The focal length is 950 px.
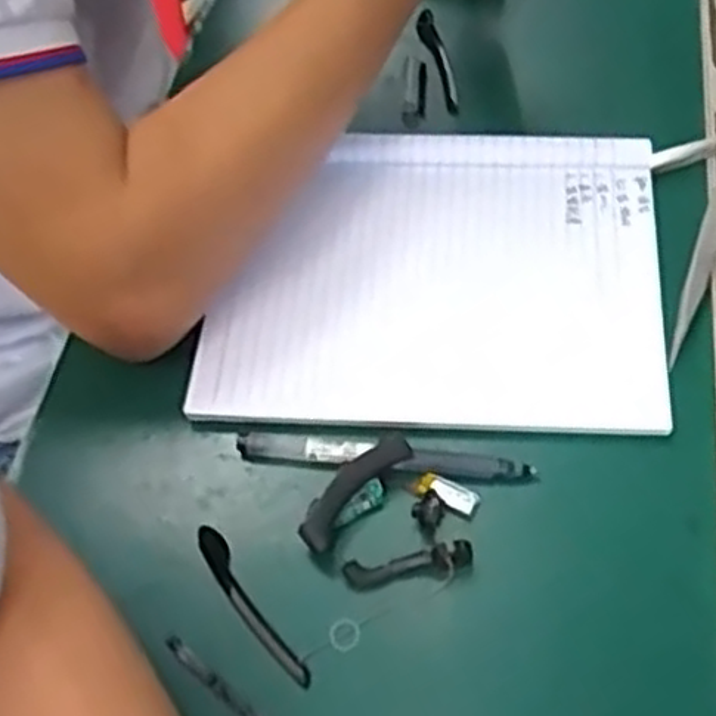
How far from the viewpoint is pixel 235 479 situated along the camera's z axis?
1.357ft

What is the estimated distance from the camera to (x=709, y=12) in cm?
54.2

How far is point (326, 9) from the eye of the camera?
1.331 feet

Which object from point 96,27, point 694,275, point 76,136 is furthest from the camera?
point 96,27

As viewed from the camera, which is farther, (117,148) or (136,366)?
(136,366)

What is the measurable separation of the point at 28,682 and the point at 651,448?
0.251 metres

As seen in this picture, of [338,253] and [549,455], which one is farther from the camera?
[338,253]

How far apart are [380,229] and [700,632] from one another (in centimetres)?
23.3

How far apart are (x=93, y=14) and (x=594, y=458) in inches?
15.79

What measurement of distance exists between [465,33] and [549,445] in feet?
0.977

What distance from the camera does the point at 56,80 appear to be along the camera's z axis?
1.229 ft

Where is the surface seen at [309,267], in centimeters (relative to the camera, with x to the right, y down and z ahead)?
(-2.3, -4.4, 46.0)

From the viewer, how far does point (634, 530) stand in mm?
385

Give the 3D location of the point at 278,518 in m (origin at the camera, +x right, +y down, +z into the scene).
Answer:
(-0.032, 0.066, 0.403)

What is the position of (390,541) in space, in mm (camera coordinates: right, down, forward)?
(14, 74, 394)

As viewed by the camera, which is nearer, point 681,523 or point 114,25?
point 681,523

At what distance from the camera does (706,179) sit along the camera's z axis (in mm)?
479

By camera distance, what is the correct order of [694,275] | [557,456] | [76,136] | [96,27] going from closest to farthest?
[76,136] → [557,456] → [694,275] → [96,27]

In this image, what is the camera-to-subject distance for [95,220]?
1.210ft

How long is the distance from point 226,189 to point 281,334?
7.8 cm

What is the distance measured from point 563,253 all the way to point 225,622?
225mm

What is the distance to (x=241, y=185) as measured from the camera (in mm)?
399

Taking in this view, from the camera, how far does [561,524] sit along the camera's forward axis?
0.389 metres
